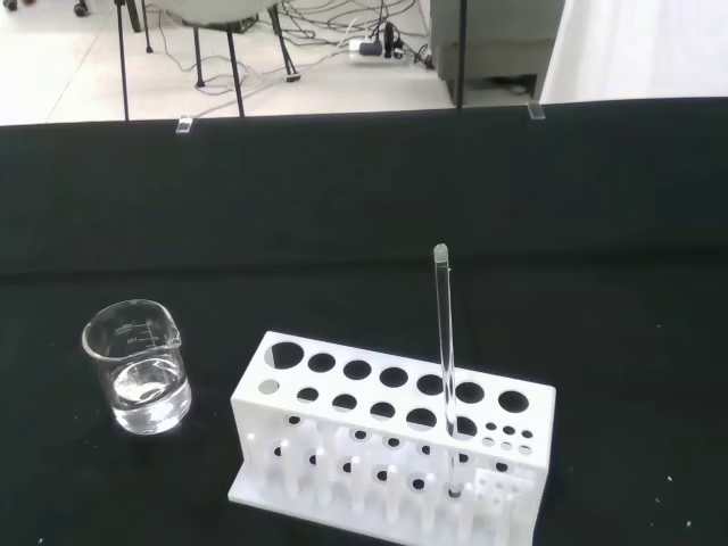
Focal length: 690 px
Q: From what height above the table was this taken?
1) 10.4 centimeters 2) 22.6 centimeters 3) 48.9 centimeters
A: 3)
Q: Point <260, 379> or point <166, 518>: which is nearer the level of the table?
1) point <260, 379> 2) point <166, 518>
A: 2)
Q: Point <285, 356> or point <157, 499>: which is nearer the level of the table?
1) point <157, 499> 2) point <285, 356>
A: 1)
